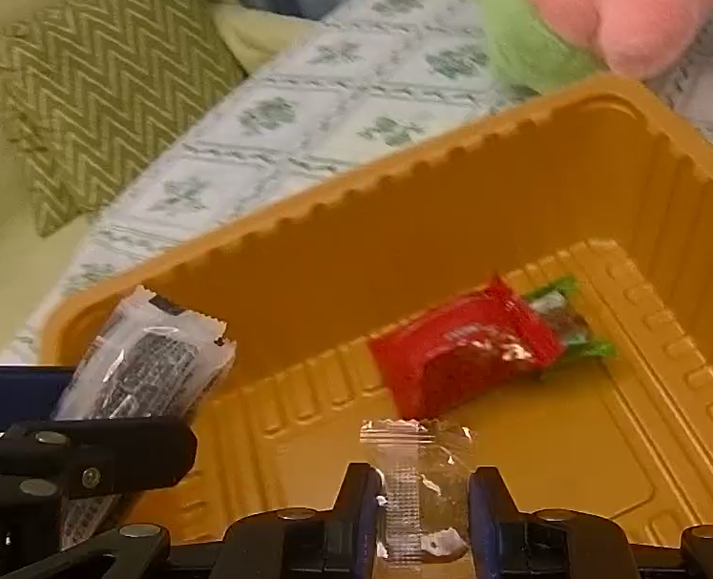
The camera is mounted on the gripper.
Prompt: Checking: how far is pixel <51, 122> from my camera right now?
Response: ~104.8 cm

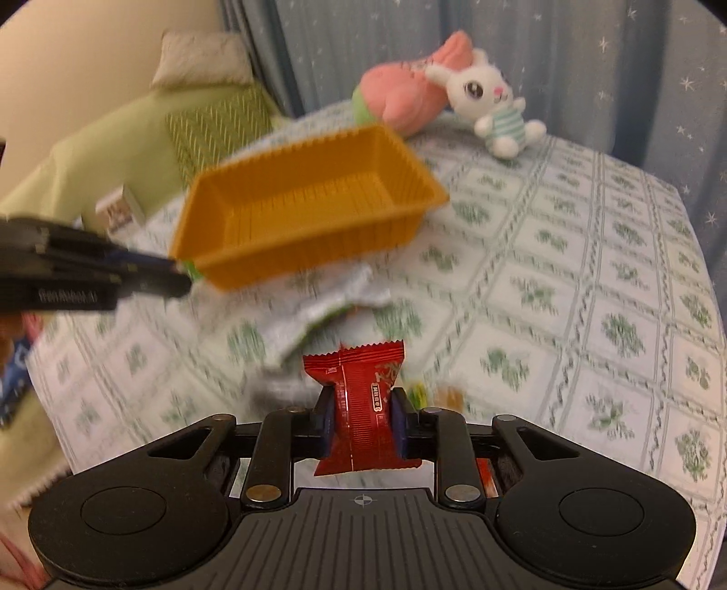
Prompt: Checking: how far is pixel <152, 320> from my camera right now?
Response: ~32.5 cm

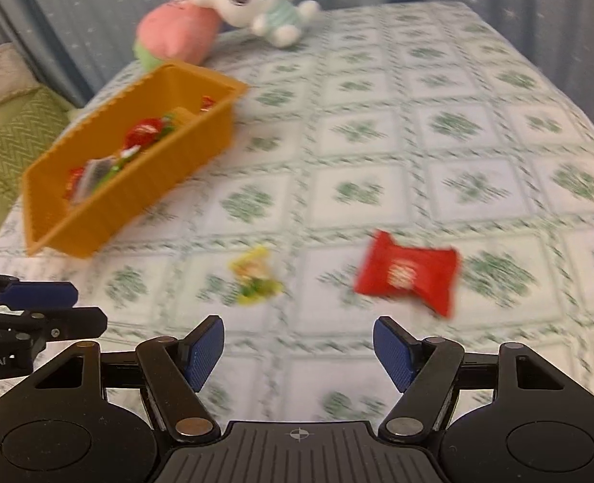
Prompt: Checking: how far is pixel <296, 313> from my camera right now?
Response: ~24.2 cm

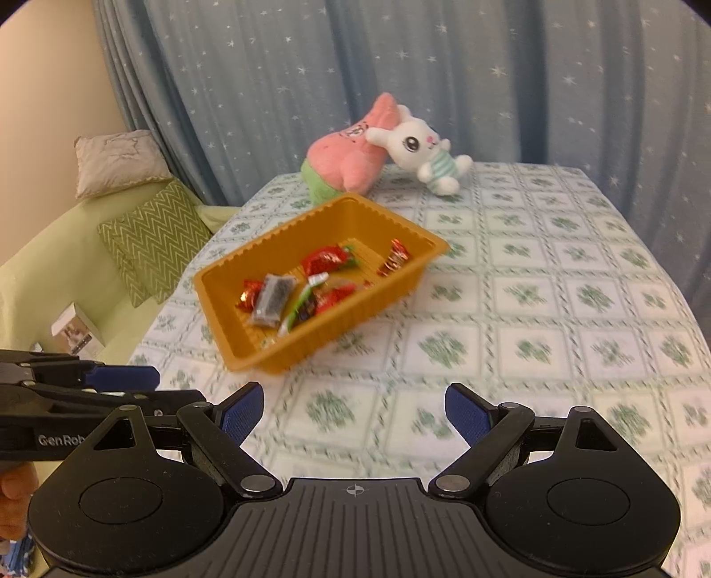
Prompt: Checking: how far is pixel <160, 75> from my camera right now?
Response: ~96.1 cm

